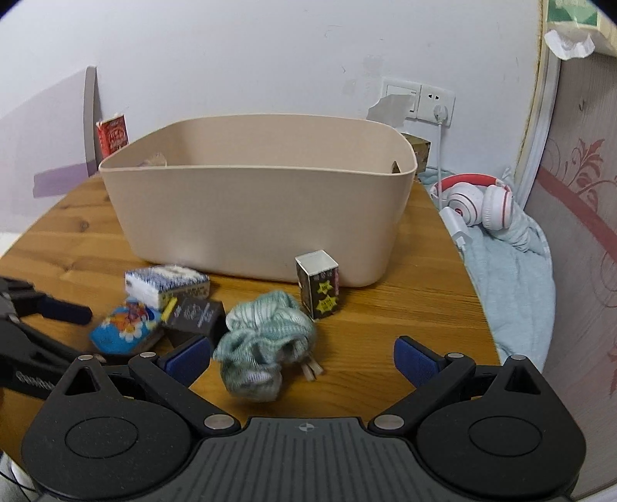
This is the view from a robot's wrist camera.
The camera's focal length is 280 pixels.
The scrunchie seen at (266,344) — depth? ~17.2cm
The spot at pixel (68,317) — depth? ~18.4cm
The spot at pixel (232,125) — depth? ~35.3cm
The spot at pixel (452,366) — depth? ~8.1cm
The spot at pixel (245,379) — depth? ~16.5cm
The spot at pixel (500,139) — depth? ~55.3cm
